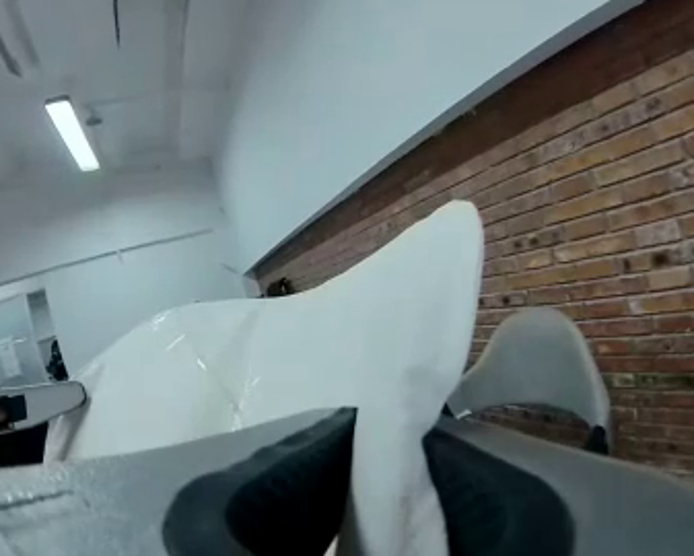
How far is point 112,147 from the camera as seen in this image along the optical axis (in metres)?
2.918

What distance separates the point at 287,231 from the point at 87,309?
289.2 centimetres

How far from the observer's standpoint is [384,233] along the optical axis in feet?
4.918

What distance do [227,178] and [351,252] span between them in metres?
2.313

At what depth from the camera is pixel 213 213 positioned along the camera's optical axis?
3.963 m

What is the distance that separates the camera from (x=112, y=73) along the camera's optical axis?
6.350ft

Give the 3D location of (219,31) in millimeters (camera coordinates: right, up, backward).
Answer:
(-1026, 1896, -1945)

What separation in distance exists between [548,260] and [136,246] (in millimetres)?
4165

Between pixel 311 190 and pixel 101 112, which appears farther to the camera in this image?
pixel 101 112

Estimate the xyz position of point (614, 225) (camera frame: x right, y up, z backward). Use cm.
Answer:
(69.4, 13.0, -64.2)

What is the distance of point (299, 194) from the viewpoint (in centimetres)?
185.9

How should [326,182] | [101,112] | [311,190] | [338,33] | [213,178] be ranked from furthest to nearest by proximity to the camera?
1. [213,178]
2. [101,112]
3. [311,190]
4. [326,182]
5. [338,33]

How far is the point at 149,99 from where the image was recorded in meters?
2.444

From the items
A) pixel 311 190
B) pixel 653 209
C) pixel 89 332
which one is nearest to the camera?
pixel 653 209

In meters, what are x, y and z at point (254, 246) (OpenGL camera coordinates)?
(-0.938, 0.317, -3.084)

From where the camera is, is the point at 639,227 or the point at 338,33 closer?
the point at 639,227

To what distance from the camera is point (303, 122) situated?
5.146 feet

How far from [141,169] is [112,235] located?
93.0cm

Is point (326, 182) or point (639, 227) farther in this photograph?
point (326, 182)

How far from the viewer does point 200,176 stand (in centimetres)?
392.2

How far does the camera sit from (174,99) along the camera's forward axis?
8.489 feet

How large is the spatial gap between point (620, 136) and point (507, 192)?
37.5cm

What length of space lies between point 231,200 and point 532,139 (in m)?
3.353
